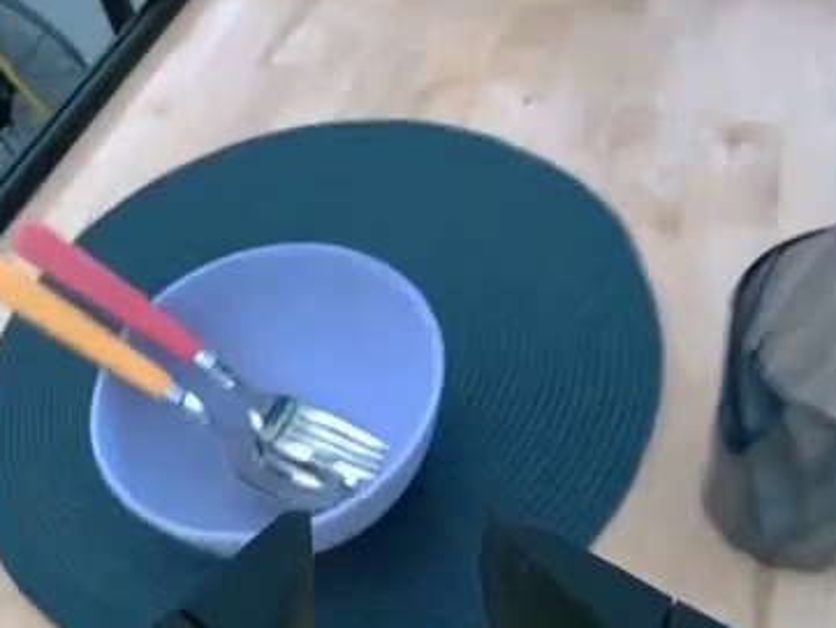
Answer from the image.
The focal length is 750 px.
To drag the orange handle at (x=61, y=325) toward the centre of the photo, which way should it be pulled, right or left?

right

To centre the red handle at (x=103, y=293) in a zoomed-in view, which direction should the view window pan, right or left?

left

